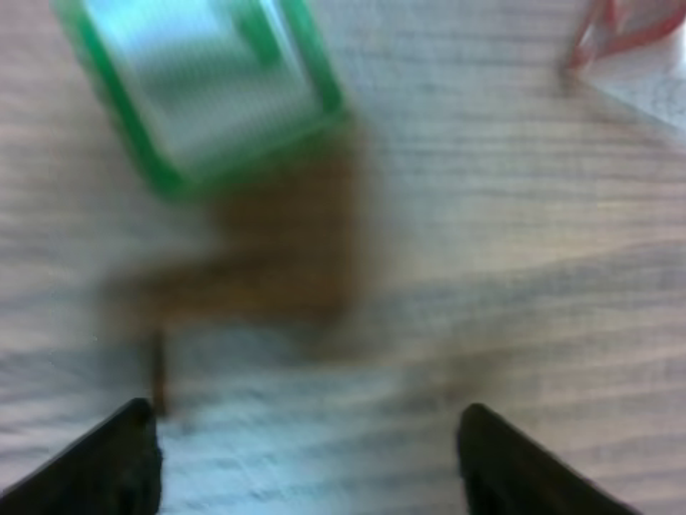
**Roughly how far is the surface at x=650, y=215 from the surface at x=470, y=77 in the actual scene? In mm, please. Answer in JSON.**
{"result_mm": 51}

**If I'm looking through this camera, how far away is the surface at x=528, y=306? In mm, please. Answer in JSON.**
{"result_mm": 105}

**What depth does the camera see the surface at x=280, y=110 at? In mm, please. Answer in JSON.**
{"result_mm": 91}

**For this image, determine the depth of the surface at x=470, y=77. In mm, please. Answer in JSON.**
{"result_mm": 94}

**Is the surface at x=650, y=215 at less than 140 millimetres from the camera? Answer in JSON.**
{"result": true}

**What's the camera's distance to the surface at x=40, y=328? In mm, please. Answer in JSON.**
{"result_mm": 94}

**what depth is the surface at x=279, y=130 at
In mm, please. Answer in JSON.**
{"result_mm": 92}

